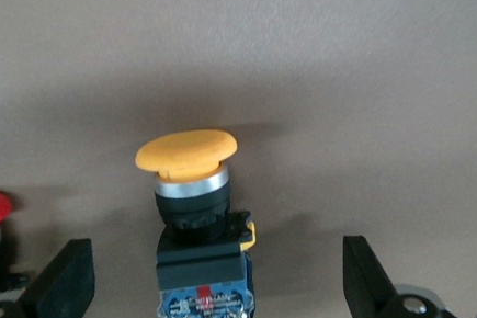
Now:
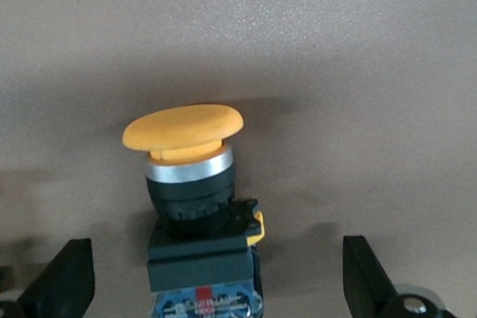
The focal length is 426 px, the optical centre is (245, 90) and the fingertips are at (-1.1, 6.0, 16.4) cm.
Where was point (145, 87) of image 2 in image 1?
[154, 110]
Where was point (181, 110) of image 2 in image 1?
[185, 135]
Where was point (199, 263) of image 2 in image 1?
[200, 265]
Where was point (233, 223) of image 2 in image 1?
[228, 231]
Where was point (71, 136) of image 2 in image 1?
[90, 156]
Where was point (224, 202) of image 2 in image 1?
[221, 214]
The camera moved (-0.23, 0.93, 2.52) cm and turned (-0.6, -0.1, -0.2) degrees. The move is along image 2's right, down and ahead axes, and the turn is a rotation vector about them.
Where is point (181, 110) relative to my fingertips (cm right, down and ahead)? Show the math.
Same point in image 1: (185, 135)
Lens distortion: small
Without the rotation = (185, 135) rotated by (0.6, 0.1, 0.2) degrees = (186, 130)
Parallax in y = 130 - 110 = 20 px
Pixels from centre = 130 - 90 = 40 px
Depth = (focal length * move down - pixels from centre * move ahead) / parallax = (426 * 0.93 - 40 * 2.52) / 20 = (396.18 - 100.8) / 20 = 295.38 / 20 = 14.8 cm
Right of the camera = (x - centre x) * depth / focal length = (181 - 245) * 14.8 / 426 = -2.2 cm
Down from the camera = (y - centre y) * depth / focal length = (110 - 90) * 14.8 / 426 = 0.7 cm
From the fingertips = (right, down, depth) - fingertips = (-2.2, 0.7, 14.8) - (-1.1, 6.0, 16.4) = (-1.1, -5.3, -1.6) cm
If I closed now, would that point be between the fingertips? no
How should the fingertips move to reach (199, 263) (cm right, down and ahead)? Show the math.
Same point in image 1: (200, 265)
Lens distortion: small
Without the rotation = (200, 265) rotated by (0.6, 0.1, 0.2) degrees = (200, 260)
Parallax in y = 260 - 263 = -3 px, too small to triangulate
Depth ~ 13.8 cm
Right of the camera = (x - centre x) * depth / focal length = (199 - 245) * 13.8 / 426 = -1.5 cm
Down from the camera = (y - centre y) * depth / focal length = (263 - 90) * 13.8 / 426 = 5.6 cm
From the fingertips = (right, down, depth) - fingertips = (-1.5, 5.6, 13.8) - (-1.1, 6.0, 16.4) = (-0.4, -0.4, -2.6) cm
If I closed now, would that point be between the fingertips? maybe
